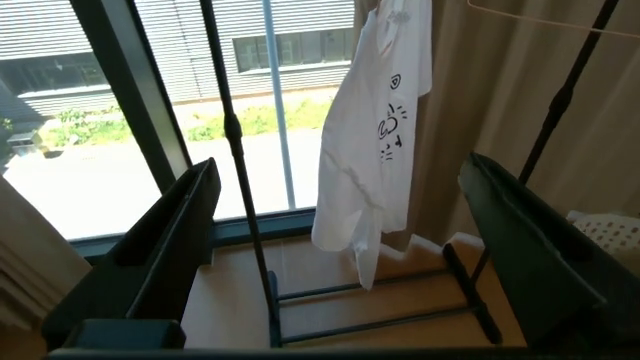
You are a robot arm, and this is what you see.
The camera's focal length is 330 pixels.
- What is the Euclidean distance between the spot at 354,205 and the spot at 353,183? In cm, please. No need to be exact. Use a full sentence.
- The straight-line distance between the spot at 354,205 and the spot at 353,183 is 5 cm.
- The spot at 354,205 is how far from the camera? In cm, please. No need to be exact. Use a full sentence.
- In this image, the depth of the spot at 354,205 is roughly 57 cm.
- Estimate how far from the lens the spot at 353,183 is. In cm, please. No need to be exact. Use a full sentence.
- The spot at 353,183 appears at a camera distance of 54 cm.
